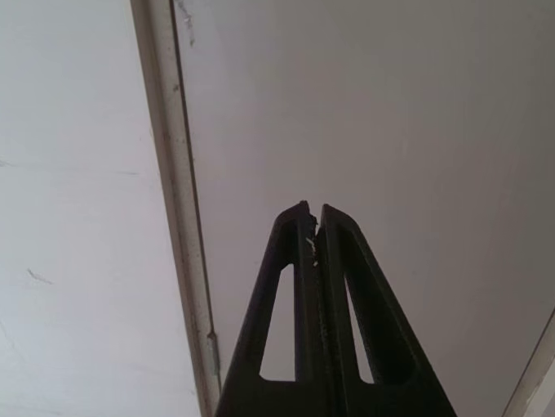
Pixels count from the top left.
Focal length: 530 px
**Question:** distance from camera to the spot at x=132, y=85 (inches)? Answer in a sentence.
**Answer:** The z-distance from the camera to the spot at x=132, y=85 is 23.2 in.

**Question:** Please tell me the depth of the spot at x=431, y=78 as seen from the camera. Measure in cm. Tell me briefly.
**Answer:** The spot at x=431, y=78 sits 57.5 cm from the camera.

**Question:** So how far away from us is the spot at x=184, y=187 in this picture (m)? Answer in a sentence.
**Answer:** Along the camera's viewing axis, the spot at x=184, y=187 is 0.698 m out.

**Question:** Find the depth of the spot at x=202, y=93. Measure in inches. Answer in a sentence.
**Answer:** From the lens, the spot at x=202, y=93 is about 24.4 in away.

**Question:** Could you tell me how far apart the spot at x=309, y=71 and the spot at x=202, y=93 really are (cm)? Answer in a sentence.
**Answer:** The real-world distance between the spot at x=309, y=71 and the spot at x=202, y=93 is approximately 12.7 cm.

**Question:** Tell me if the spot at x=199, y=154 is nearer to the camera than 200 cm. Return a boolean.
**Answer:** True

